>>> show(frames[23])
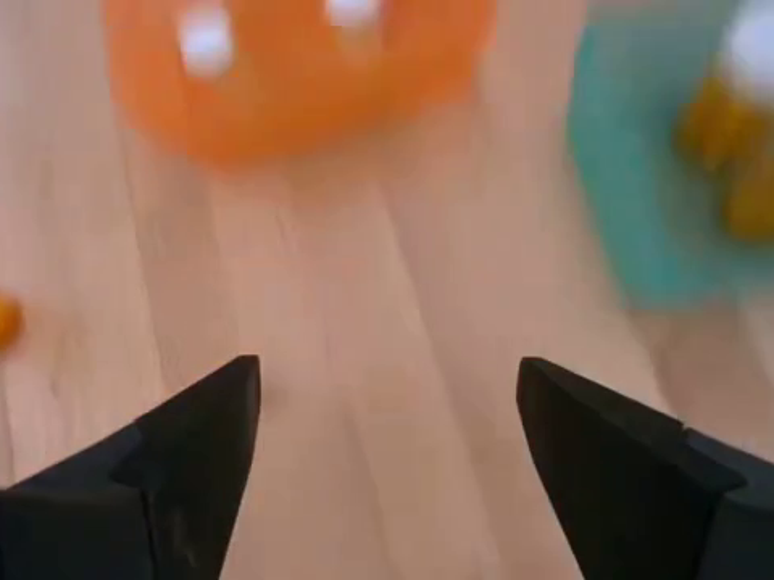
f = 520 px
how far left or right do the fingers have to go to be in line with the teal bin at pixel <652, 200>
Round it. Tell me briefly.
About 15 cm right, I think.

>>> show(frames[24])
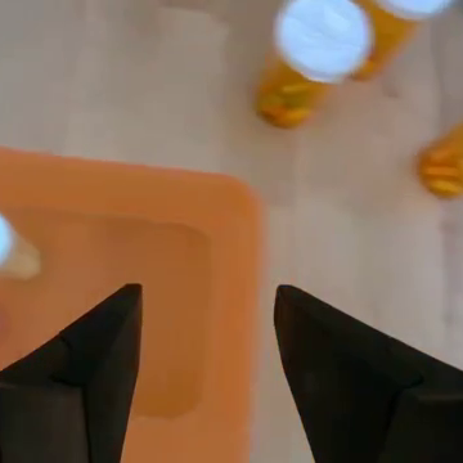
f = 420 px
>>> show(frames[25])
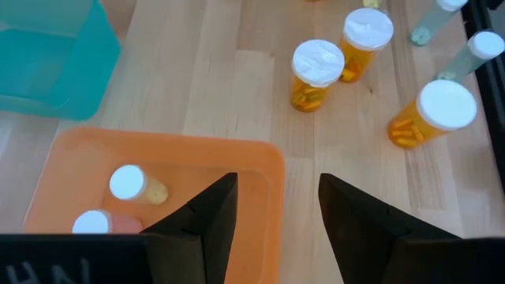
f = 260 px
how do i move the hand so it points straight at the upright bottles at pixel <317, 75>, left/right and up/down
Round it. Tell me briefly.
Correction is 4 cm right and 4 cm up.

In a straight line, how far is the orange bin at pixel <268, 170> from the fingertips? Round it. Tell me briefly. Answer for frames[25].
Roughly 15 cm.

